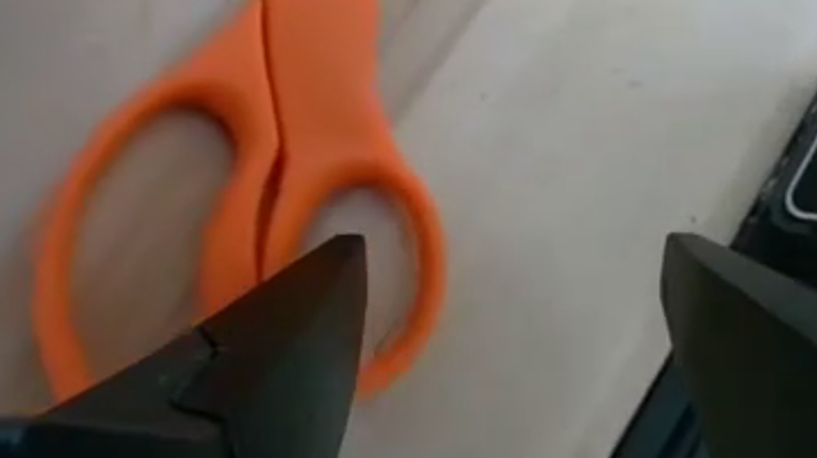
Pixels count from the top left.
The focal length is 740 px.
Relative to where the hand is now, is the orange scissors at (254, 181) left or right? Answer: Left.
